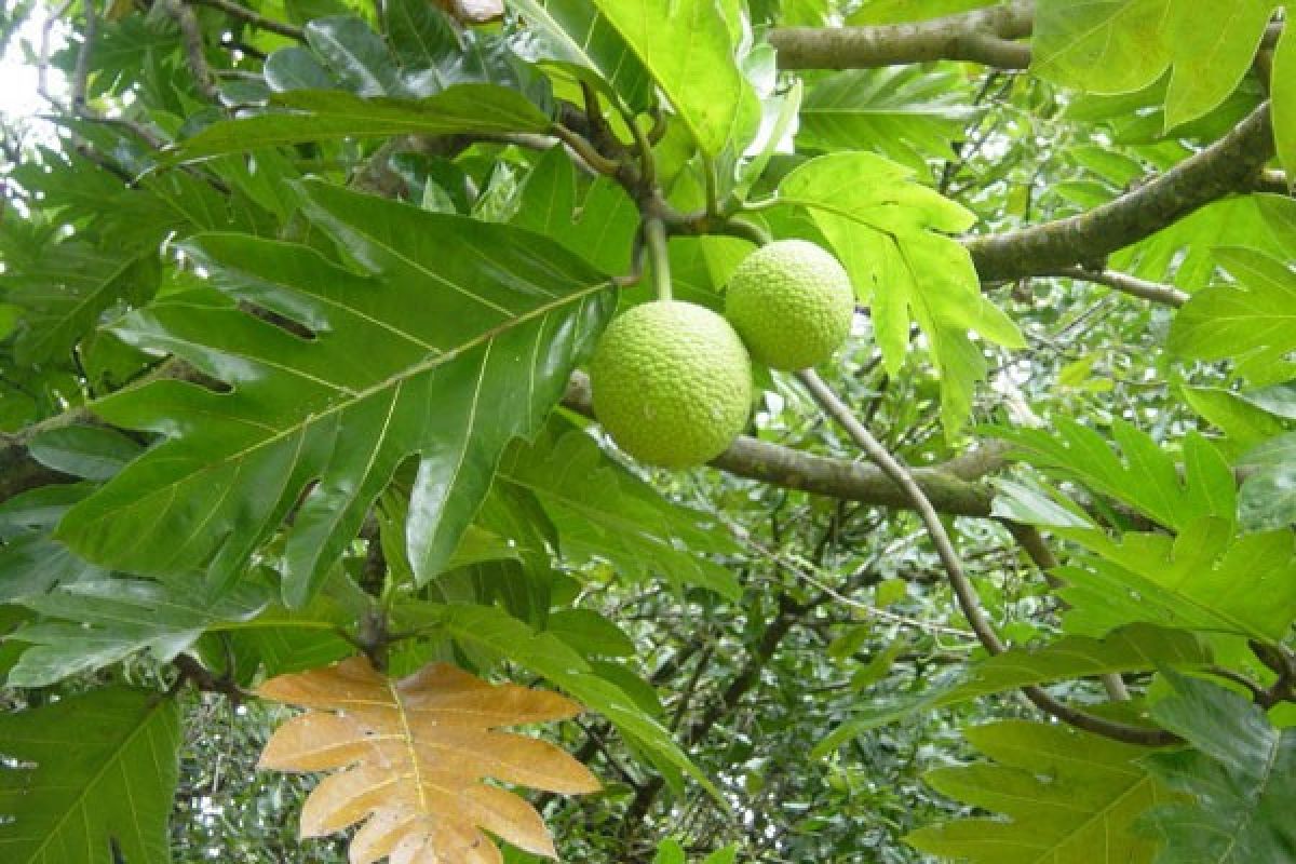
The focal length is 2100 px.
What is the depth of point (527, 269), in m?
1.514
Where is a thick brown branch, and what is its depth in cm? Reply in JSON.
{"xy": [842, 473], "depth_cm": 206.8}
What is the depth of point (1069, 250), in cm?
191.3
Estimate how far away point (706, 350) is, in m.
1.465
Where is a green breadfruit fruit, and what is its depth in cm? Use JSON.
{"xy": [672, 383], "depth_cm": 144.9}
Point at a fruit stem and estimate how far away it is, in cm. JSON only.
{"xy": [659, 255], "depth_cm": 153.4}
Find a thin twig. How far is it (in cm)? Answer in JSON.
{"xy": [960, 577], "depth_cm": 189.0}
